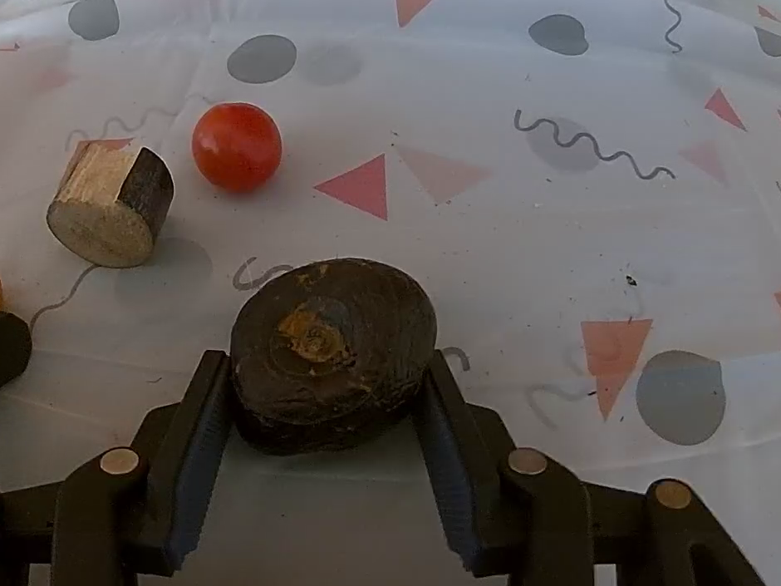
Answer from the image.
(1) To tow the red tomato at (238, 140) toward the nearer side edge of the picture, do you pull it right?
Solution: no
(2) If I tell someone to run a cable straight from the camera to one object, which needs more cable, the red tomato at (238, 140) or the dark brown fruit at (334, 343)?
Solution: the red tomato
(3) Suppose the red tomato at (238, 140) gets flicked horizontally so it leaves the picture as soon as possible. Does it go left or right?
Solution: left
